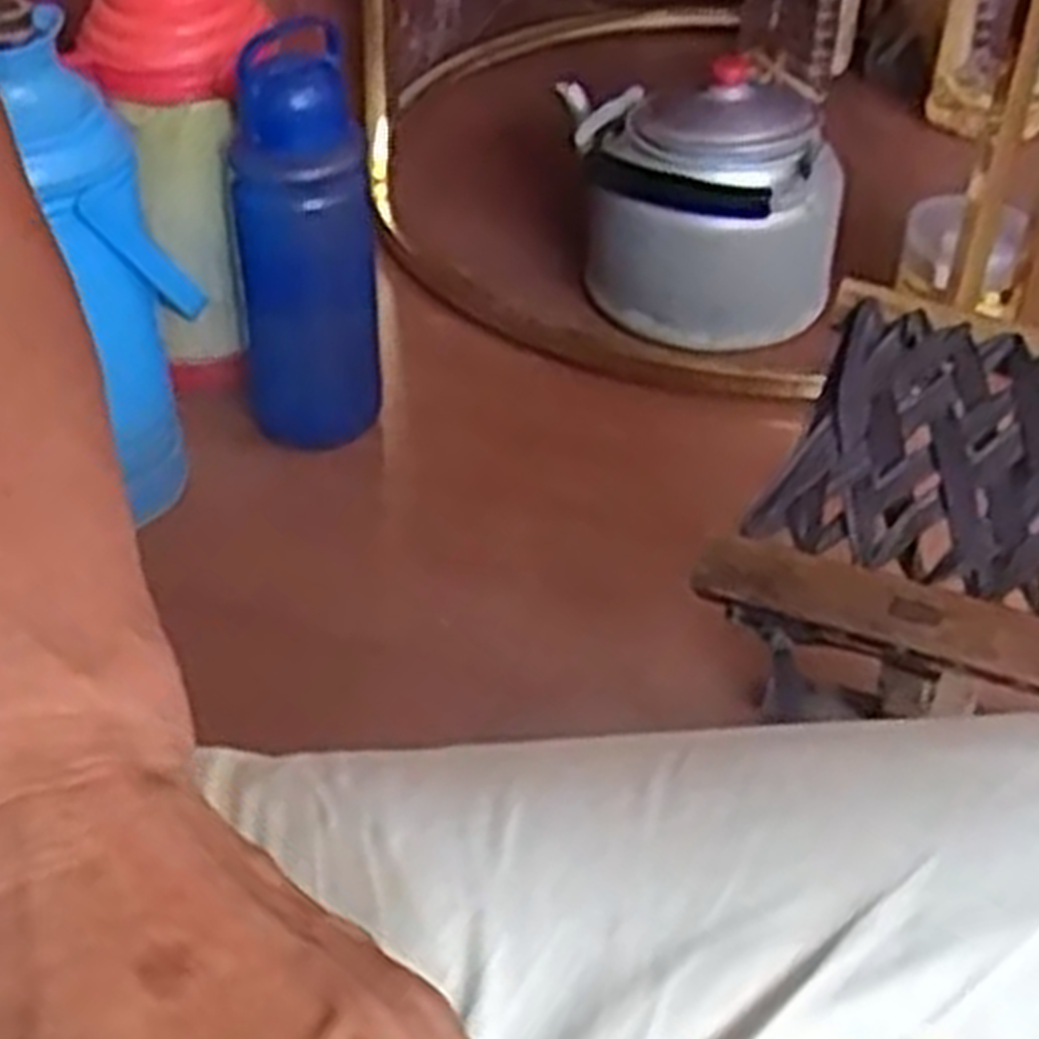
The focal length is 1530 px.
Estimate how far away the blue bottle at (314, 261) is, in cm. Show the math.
Edges: (284, 22), (322, 451)
Real span ≈ 32.8 cm
Span in the image = √((322 - 284)² + (451 - 22)²) = 431 px
Depth = focal length × real span / span in the image = 1530 × 32.8 / 431 = 116.4 cm
